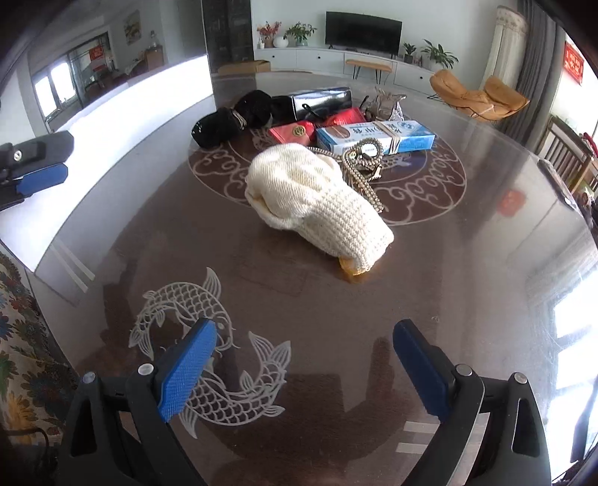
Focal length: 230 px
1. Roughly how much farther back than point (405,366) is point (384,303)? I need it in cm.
4.2 centimetres
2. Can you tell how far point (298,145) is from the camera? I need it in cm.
14.6 centimetres
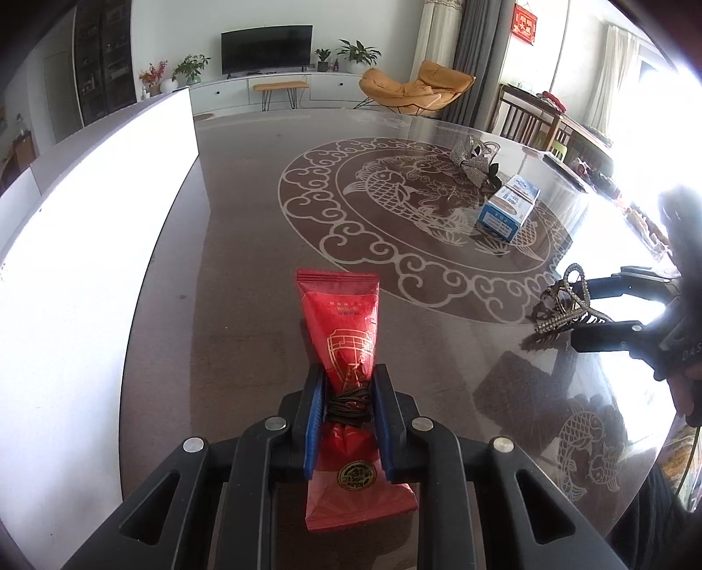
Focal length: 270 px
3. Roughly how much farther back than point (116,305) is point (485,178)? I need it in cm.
15.9 centimetres
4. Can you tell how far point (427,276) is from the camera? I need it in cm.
18.1 centimetres
